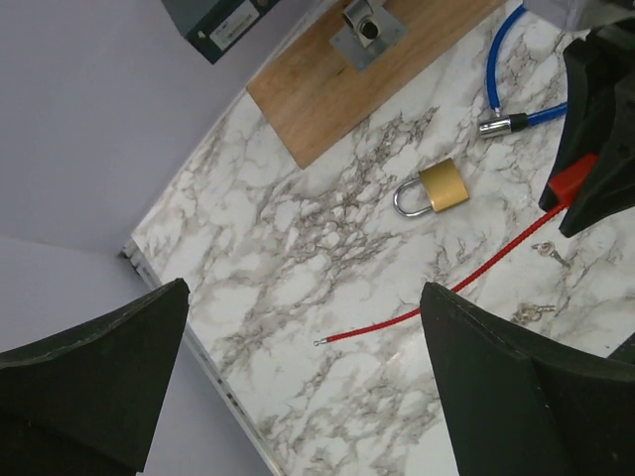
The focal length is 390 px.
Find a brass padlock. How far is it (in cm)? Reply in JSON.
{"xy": [442, 182], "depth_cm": 54.6}
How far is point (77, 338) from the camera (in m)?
0.090
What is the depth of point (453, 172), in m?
0.542
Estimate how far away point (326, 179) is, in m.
0.641
